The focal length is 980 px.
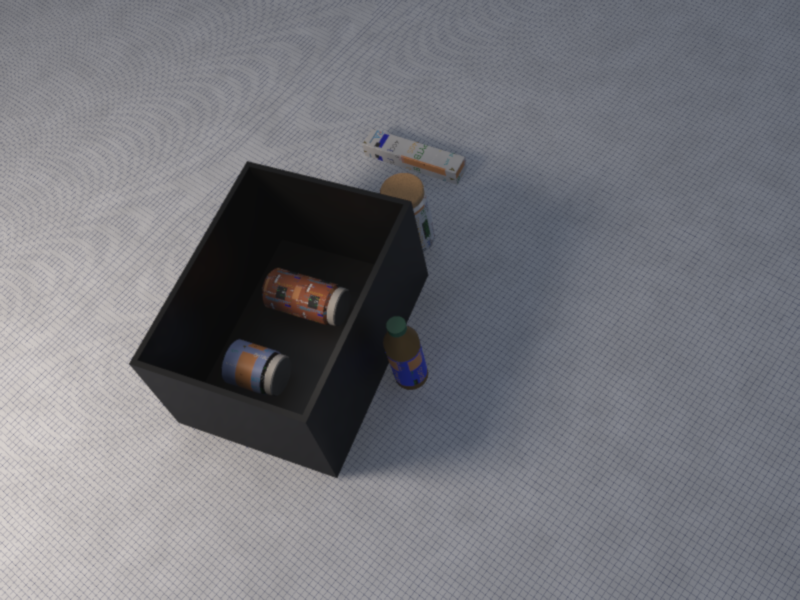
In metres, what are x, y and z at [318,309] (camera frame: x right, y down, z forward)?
(-0.138, 0.016, 1.650)

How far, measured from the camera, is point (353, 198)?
5.198 feet

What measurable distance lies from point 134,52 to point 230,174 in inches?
17.50

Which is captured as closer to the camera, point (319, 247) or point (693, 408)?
point (693, 408)

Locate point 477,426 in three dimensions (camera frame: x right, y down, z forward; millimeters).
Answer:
(124, 203, 1566)

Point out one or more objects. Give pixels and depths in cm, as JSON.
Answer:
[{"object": "bottle", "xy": [405, 354], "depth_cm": 151.4}, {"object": "box", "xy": [415, 156], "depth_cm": 182.4}]

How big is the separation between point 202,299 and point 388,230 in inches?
12.86

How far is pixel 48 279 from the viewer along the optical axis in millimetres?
1849

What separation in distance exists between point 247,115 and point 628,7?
806mm

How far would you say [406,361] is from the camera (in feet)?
5.021

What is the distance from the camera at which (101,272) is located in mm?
1839

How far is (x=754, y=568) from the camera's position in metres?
1.392

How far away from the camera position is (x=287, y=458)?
1.571 metres

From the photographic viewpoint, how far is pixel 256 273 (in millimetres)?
1752

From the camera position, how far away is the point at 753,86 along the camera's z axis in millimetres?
1835

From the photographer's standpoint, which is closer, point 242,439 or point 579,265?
point 242,439

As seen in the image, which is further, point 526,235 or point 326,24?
point 326,24

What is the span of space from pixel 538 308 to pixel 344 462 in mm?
418
